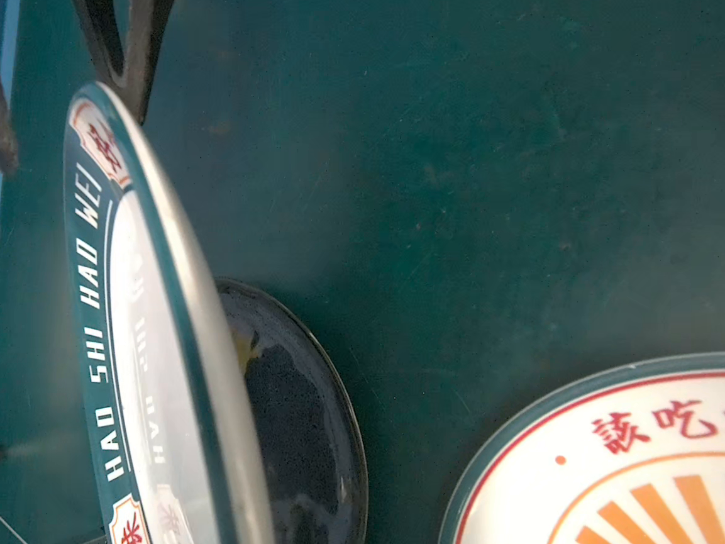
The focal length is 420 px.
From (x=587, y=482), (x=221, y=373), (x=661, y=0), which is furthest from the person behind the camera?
(x=661, y=0)

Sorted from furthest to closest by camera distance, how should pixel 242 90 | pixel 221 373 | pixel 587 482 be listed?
pixel 242 90 → pixel 587 482 → pixel 221 373

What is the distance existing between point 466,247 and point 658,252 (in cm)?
6.1

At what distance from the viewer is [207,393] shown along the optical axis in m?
0.062

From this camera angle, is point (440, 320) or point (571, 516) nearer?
point (571, 516)

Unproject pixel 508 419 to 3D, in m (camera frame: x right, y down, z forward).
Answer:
(0.055, 0.056, 0.187)

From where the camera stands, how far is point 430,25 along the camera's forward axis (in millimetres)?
220

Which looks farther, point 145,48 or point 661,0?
point 661,0

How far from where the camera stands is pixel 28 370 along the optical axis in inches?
14.22

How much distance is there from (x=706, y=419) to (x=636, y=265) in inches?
1.95

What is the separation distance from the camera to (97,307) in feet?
0.567

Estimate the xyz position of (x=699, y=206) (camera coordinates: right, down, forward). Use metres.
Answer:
(0.108, -0.020, 0.173)

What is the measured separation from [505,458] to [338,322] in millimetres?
90

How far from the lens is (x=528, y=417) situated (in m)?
0.174

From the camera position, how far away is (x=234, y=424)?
6.2cm

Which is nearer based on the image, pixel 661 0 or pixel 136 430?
pixel 136 430

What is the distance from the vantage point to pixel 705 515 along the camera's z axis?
0.515 ft

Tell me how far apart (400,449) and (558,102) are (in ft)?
0.496

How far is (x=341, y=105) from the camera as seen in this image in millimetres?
236

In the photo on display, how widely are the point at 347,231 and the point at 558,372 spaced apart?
0.107 metres

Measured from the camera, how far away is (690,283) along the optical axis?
0.172m

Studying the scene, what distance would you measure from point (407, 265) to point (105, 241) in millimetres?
135

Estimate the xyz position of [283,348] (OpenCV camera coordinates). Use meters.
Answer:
(-0.043, 0.038, 0.217)
